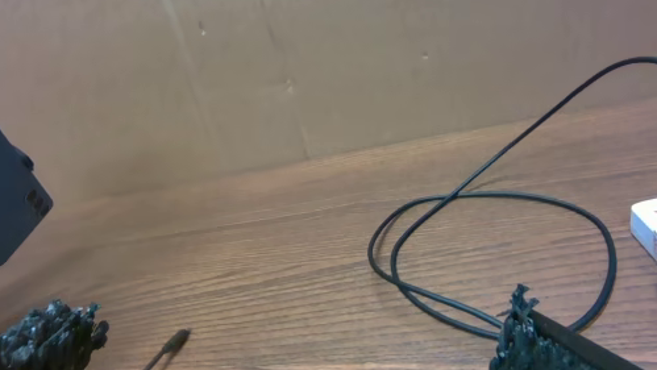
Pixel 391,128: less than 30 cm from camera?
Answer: no
